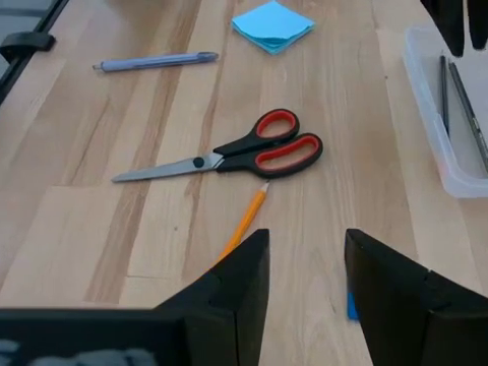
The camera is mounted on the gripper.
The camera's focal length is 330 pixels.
<question>In image terms, which way, right or left, should the gripper shift to go from the dark pencil near 473,122 over to the red-handled scissors near 245,154?</question>
<answer>left</answer>
<question>If a box is put right beside the red-handled scissors near 245,154 on its left-hand side in the picture, is it horizontally closer to the dark pencil near 473,122 than the red-handled scissors near 245,154 is?</question>
<answer>no</answer>
<question>If the gripper ignored the item closer to the image's top edge, which of the orange pencil near 258,198 or the dark pencil near 473,122 would it pick?</question>
<answer>the orange pencil</answer>
